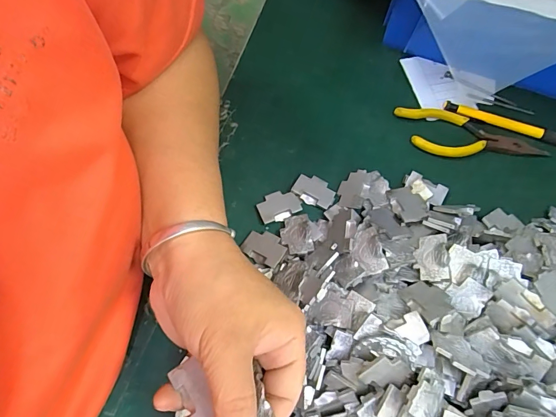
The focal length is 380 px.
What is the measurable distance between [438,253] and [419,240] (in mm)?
19

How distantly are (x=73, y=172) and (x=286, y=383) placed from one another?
144 mm

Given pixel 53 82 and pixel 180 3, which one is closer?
pixel 53 82

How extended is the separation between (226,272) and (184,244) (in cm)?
2.8

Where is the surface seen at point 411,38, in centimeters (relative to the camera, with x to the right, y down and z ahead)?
(12.6, -16.0, 35.7)

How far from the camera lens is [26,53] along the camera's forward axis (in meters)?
0.142

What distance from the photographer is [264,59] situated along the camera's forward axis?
1.232ft

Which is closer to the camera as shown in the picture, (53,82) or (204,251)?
(53,82)

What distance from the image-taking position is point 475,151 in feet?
1.139

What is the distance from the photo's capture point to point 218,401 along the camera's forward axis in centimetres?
17.1

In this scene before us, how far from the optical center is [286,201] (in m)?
0.323

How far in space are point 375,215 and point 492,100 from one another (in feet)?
0.581

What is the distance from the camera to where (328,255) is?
0.933 ft

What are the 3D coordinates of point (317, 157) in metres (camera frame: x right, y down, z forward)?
(0.035, -0.045, 0.339)

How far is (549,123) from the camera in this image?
35.6cm

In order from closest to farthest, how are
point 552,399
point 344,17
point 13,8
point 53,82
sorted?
point 13,8, point 53,82, point 552,399, point 344,17

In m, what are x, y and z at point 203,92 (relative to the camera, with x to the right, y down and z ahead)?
(-0.051, -0.080, 0.262)

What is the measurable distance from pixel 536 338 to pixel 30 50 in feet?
1.005

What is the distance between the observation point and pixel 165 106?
9.60 inches

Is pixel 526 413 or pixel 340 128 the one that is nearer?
pixel 526 413

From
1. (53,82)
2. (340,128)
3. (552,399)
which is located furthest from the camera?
(340,128)

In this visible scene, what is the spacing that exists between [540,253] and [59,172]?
0.309m

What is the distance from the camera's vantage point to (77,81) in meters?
0.163
